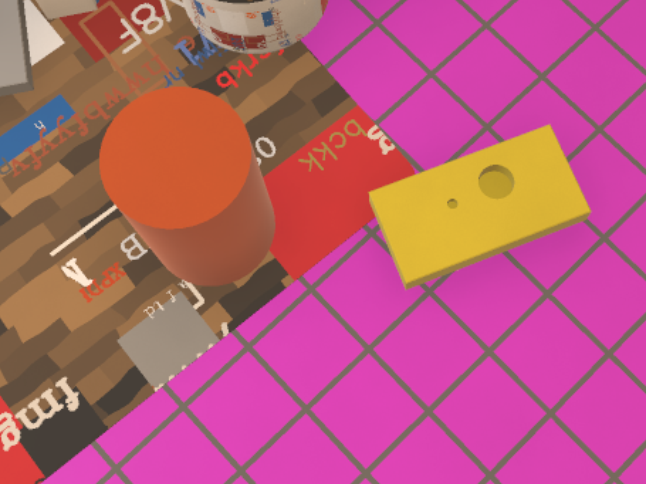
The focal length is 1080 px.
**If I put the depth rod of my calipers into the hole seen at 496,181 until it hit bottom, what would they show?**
0.8 cm

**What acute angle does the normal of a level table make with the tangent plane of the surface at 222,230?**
0 deg

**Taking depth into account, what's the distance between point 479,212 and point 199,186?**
12.7 cm

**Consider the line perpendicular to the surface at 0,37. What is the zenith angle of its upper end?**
0 deg

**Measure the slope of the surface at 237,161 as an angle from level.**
0 deg

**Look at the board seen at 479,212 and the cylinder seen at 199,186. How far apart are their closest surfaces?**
4.0 cm

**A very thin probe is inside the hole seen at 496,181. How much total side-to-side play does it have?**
1.5 cm

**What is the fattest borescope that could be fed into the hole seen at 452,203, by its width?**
0.4 cm

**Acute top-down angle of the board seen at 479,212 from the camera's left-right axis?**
21 deg

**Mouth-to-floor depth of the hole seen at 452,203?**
0.3 cm

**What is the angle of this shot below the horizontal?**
75 deg

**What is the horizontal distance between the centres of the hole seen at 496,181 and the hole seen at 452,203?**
2.1 cm

